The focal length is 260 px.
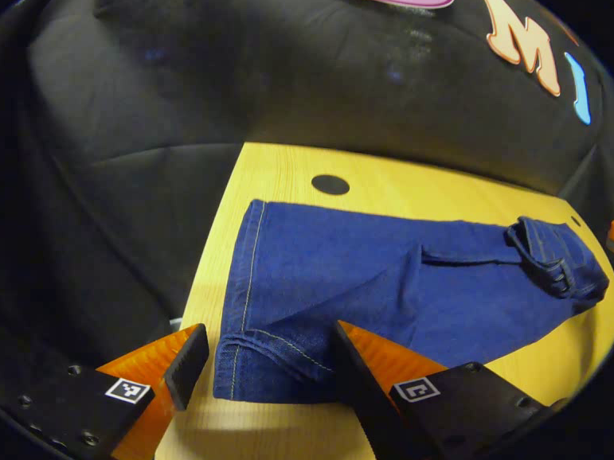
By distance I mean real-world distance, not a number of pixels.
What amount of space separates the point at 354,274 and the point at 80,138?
1.755 ft

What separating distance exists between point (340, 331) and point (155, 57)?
0.473 m

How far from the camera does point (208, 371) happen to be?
13.6 cm

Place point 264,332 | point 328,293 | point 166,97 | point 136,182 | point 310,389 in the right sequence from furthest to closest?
point 136,182 > point 166,97 > point 328,293 > point 264,332 > point 310,389

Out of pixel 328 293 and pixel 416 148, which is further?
pixel 416 148

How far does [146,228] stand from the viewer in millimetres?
532

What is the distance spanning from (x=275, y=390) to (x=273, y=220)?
0.193m

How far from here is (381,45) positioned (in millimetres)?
285

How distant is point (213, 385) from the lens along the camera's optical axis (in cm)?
12.8

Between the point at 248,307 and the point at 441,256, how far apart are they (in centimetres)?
21.5

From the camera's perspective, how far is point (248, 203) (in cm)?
30.4

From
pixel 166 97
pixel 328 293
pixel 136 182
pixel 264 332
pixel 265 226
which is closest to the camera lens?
pixel 264 332

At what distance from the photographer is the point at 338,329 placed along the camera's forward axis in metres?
0.143

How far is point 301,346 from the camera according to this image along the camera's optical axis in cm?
16.1

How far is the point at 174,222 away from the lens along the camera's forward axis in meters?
0.549

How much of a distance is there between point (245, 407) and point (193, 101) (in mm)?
465

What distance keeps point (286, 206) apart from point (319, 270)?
0.357 feet

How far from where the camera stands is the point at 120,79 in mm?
268

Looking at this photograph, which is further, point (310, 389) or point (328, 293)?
point (328, 293)

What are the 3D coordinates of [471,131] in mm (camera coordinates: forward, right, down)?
(410, 350, -221)

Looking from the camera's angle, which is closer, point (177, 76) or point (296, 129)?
point (177, 76)

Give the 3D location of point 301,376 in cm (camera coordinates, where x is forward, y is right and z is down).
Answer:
(14.4, 0.0, 11.0)

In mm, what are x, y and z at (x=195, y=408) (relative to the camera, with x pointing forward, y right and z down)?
(112, -64, 130)
